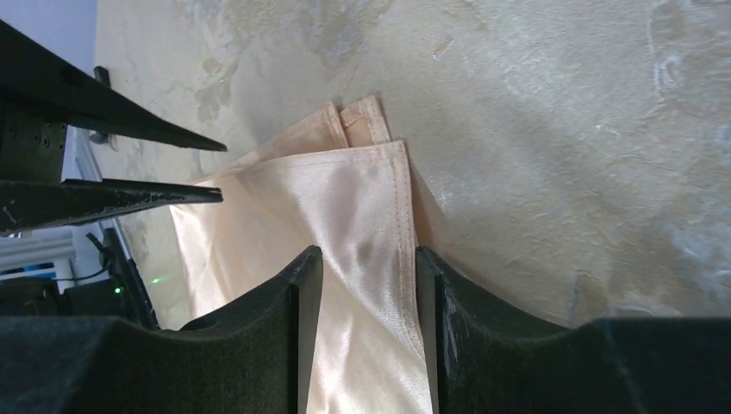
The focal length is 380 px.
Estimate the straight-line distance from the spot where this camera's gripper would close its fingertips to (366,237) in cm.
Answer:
2.8

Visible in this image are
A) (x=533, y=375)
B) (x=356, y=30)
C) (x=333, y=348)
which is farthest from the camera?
(x=333, y=348)

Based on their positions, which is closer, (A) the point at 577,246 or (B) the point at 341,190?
(A) the point at 577,246

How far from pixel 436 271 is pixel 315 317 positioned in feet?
0.15

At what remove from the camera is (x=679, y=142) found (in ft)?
0.32

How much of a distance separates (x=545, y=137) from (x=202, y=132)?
0.844 ft

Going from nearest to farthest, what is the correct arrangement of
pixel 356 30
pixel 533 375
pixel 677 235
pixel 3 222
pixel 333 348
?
pixel 533 375
pixel 677 235
pixel 3 222
pixel 356 30
pixel 333 348

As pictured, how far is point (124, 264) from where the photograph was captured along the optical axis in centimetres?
49.3

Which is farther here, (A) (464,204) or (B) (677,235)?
(A) (464,204)

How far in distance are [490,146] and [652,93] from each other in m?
0.05

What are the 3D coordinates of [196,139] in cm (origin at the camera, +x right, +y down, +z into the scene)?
(-9.1, -3.8, 19.3)

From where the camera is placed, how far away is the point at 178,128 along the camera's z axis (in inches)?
7.23

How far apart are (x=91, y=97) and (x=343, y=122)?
0.343 feet

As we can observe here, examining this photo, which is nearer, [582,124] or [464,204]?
[582,124]

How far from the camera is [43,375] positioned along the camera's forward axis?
0.03 metres

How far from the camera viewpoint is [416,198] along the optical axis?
0.526 ft

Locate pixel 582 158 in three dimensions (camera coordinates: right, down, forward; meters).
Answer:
(0.065, -0.017, 0.115)

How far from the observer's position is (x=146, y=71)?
355 millimetres

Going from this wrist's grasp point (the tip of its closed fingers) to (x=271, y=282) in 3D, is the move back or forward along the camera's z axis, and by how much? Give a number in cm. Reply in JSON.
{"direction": "back", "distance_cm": 4.7}

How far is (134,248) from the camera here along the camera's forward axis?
473 mm

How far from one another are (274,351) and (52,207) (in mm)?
124

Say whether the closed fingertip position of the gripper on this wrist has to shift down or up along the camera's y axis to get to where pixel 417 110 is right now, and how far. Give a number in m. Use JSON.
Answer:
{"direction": "up", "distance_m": 0.057}

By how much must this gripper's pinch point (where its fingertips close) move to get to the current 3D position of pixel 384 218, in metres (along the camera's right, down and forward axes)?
(0.007, -0.013, 0.020)

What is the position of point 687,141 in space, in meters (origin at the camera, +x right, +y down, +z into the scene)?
(0.083, -0.019, 0.097)

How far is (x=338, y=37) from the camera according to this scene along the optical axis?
0.18 metres

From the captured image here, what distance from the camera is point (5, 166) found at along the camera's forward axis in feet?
0.48

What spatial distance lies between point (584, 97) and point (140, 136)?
7.26 inches
